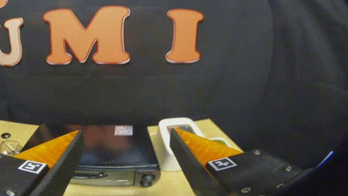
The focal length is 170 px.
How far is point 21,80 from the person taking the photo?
585mm

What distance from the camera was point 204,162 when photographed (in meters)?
0.104

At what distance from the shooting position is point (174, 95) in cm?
85.5

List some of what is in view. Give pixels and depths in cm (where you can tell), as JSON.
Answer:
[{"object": "round knob", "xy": [147, 179], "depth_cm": 41.8}, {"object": "toaster oven", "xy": [109, 158], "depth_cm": 41.8}, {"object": "white tray-like dish", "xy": [170, 135]}]

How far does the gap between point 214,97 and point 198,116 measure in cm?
15.2

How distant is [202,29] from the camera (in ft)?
2.433

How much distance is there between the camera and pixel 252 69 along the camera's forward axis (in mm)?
937

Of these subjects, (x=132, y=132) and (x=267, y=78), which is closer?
(x=132, y=132)

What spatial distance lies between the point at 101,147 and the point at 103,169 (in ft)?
0.335

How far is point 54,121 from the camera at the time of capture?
0.735 metres

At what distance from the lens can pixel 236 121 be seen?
1085mm

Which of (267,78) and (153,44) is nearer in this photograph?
(153,44)

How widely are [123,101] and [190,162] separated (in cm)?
72.9

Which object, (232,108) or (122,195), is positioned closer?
(122,195)

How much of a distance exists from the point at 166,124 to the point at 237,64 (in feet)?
1.817

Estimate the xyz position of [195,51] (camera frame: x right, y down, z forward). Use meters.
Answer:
(0.113, -0.250, 0.780)

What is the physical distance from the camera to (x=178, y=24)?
69.6 centimetres

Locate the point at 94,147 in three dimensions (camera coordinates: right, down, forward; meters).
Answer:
(-0.227, 0.182, 0.444)
